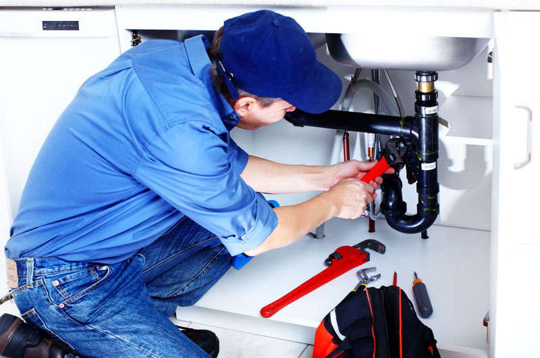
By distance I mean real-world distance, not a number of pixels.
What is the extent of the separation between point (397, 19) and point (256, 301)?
0.77 m

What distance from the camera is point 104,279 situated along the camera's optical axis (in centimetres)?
121

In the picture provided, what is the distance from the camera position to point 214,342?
1.44m

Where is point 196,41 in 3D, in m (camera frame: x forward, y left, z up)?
(1.07, 0.13, 0.24)

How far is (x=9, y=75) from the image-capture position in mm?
1478

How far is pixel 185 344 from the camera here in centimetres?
121

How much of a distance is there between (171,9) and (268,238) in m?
0.54

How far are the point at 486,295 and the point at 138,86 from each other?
987 millimetres

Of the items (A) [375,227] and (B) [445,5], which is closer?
(B) [445,5]

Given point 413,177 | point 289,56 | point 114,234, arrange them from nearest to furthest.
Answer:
point 289,56 → point 114,234 → point 413,177

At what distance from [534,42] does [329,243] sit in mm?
950

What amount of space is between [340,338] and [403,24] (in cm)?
64

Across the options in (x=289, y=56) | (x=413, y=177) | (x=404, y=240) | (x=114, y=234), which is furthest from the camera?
(x=404, y=240)

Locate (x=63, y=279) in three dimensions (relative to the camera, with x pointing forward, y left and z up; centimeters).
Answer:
(115, 39, -19)

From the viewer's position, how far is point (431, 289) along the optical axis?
4.95ft

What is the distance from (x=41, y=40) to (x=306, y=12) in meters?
0.66

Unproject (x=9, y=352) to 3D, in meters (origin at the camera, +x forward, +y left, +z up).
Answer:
(1.16, 0.50, -0.33)

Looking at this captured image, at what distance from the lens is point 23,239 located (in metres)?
1.16

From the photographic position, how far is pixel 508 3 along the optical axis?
961 millimetres

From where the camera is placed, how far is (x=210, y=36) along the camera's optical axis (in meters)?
1.45

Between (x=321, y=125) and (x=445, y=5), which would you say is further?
(x=321, y=125)

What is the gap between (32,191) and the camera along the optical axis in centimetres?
115

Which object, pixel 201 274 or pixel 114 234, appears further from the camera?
pixel 201 274
